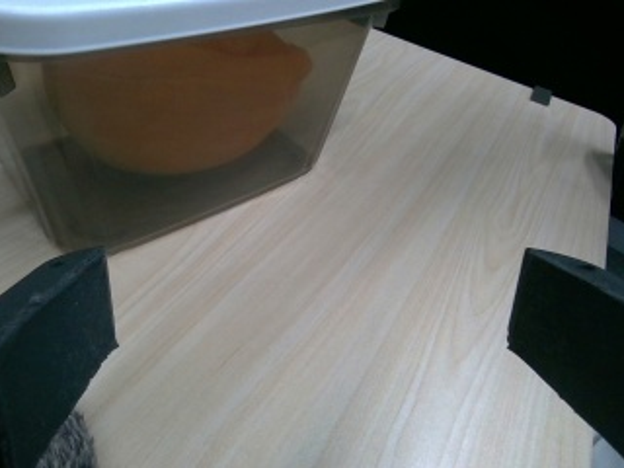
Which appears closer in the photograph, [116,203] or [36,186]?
[36,186]

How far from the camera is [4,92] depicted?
13.6cm

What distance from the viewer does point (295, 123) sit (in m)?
0.263

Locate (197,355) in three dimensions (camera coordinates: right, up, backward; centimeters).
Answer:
(-5.5, -5.8, -19.8)

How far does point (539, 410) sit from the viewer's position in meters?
0.220

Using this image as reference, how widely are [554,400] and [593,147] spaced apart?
321 mm

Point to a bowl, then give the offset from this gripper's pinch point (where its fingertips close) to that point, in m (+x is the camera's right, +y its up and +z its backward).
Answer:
(172,106), offset (-0.063, 0.066, -0.075)

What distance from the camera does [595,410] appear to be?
74mm

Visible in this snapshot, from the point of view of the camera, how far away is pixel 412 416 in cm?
20.2

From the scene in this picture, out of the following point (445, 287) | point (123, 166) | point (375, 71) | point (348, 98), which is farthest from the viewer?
point (375, 71)

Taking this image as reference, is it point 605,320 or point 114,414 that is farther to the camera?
point 114,414

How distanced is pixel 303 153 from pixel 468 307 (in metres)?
0.144

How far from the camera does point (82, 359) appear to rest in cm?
7.5

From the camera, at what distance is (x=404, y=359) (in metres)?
0.223

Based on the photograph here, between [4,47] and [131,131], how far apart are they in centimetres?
6.3

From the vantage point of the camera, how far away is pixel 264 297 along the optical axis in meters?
0.231

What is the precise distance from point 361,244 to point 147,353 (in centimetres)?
14.6

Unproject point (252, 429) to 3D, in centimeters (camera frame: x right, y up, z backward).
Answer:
(-2.6, -8.5, -18.0)
